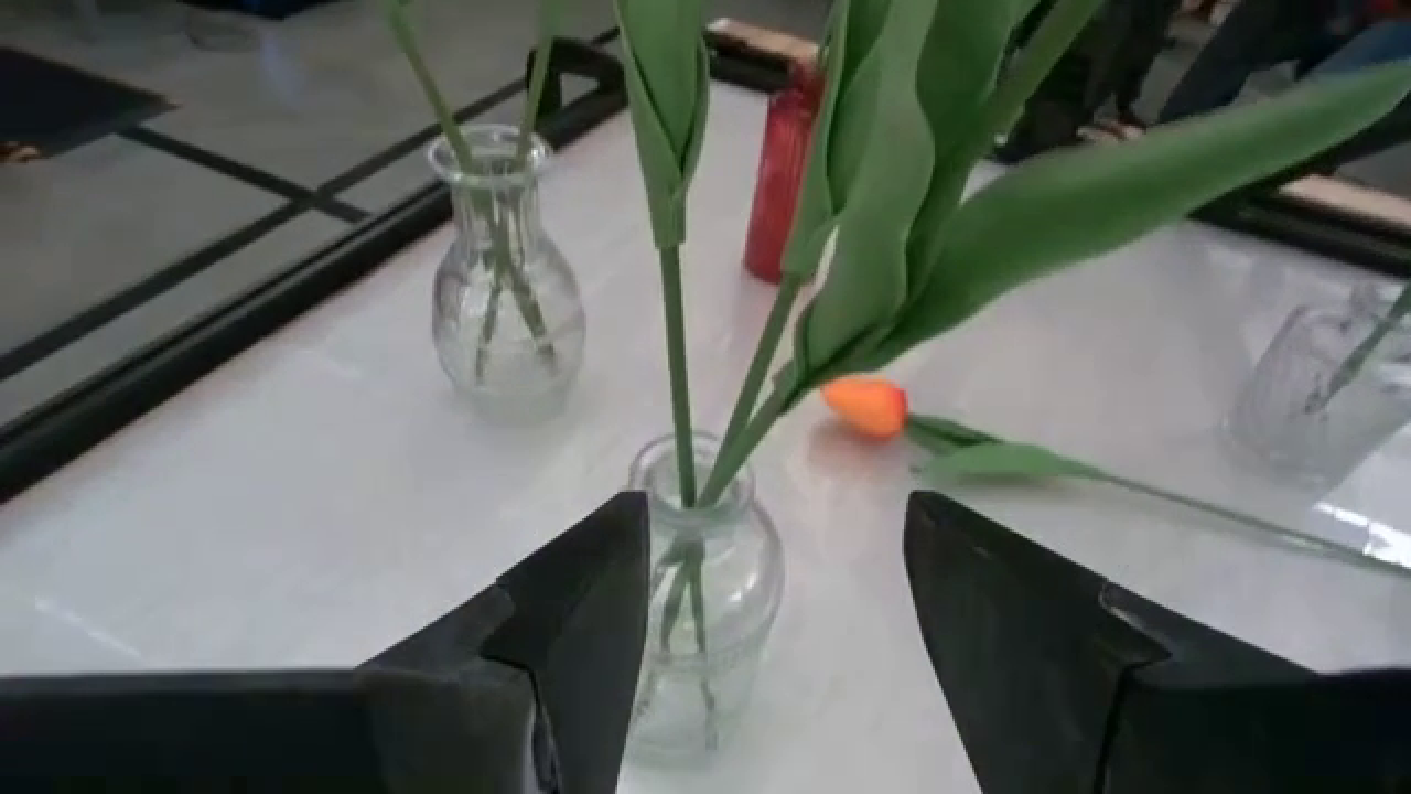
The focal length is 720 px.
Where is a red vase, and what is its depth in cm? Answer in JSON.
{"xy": [796, 100], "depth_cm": 40.7}
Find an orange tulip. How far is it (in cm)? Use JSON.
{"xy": [865, 400], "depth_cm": 36.4}
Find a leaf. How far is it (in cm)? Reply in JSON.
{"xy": [1085, 197], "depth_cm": 11.1}
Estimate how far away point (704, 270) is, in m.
0.487
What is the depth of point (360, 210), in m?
1.962
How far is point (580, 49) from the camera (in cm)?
63.2
